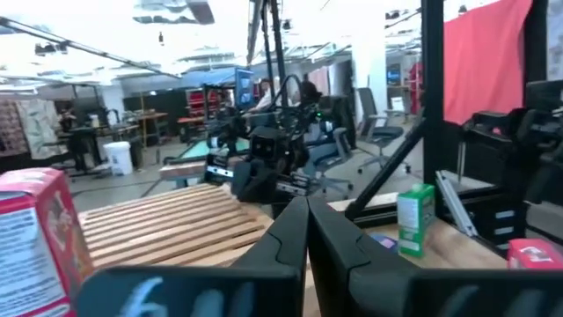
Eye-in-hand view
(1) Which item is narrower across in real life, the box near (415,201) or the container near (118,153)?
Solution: box
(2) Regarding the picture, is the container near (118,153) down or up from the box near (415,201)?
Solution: up
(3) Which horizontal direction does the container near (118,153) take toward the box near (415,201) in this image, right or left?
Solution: right
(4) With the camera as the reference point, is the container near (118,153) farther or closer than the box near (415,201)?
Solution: farther
